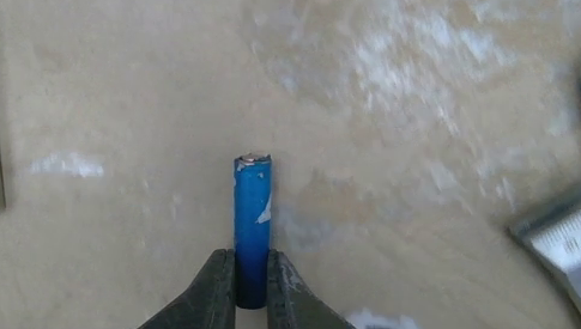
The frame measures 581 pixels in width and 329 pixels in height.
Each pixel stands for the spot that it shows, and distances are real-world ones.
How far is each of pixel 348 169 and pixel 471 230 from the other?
1.58 inches

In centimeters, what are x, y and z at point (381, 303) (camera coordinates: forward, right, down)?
(15.7, 2.7, 4.2)

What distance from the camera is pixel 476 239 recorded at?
6.03 inches

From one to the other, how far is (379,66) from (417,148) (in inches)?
1.00

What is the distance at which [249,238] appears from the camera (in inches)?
5.43

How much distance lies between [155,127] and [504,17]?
0.10 metres

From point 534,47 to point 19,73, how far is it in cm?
14.3

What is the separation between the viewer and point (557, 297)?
6.16 inches

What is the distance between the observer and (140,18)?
14.1 cm

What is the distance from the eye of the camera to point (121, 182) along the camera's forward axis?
0.493 feet

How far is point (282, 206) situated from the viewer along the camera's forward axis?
0.15m

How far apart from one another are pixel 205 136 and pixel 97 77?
3.5cm

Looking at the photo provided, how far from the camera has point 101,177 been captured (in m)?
0.15

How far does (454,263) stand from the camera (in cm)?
15.5

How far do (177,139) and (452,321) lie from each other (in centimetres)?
9.8

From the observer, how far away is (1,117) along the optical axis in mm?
147

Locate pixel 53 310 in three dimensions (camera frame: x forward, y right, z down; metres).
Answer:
(0.159, -0.075, 0.046)

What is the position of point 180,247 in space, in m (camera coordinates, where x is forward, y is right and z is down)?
(0.154, -0.033, 0.025)
